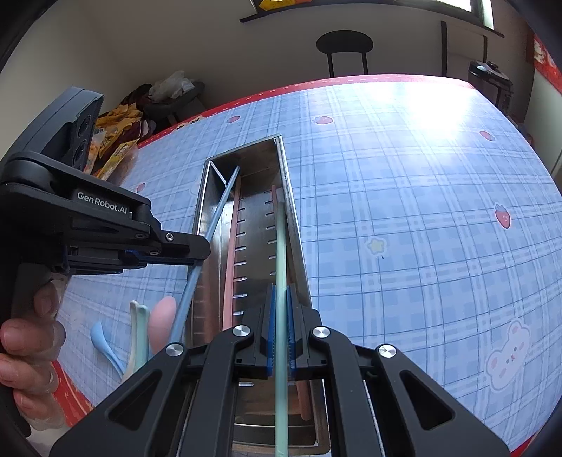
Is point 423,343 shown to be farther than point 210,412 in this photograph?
Yes

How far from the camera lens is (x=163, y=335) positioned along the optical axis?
17.0cm

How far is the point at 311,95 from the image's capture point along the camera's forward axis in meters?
0.34

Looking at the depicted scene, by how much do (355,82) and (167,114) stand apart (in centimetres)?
86.8

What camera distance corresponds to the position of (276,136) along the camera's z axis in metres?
0.22

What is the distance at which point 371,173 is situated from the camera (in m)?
0.21

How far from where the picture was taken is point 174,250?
129 millimetres

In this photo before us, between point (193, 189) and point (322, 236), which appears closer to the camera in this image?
point (322, 236)

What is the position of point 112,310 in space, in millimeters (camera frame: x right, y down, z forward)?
(-236, 108, 223)

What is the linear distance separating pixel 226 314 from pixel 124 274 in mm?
190

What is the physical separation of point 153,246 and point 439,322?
0.671 ft

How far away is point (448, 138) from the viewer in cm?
20.2

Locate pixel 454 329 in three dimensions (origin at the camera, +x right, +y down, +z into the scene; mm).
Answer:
(136, 74, 114)

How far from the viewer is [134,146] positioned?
417mm

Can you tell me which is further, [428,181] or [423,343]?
[428,181]

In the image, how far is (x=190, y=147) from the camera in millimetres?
357

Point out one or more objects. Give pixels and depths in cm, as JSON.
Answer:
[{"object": "green chopstick", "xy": [280, 246], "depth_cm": 14.1}]

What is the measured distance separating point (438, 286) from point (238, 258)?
0.595 ft
